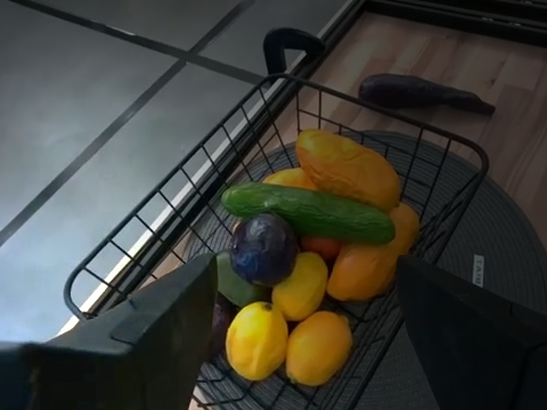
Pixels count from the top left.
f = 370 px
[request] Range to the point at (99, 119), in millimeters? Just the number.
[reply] 1946
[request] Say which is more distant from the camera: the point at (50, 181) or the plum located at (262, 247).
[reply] point at (50, 181)
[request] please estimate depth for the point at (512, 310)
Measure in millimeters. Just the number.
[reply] 71
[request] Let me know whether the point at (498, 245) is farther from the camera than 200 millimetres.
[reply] yes
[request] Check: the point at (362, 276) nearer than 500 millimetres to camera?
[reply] yes
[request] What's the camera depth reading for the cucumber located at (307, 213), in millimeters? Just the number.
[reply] 330
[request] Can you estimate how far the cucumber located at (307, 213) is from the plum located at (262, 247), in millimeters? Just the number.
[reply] 55
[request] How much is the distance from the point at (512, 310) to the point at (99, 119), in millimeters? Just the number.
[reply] 2157
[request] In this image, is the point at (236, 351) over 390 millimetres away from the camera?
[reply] no
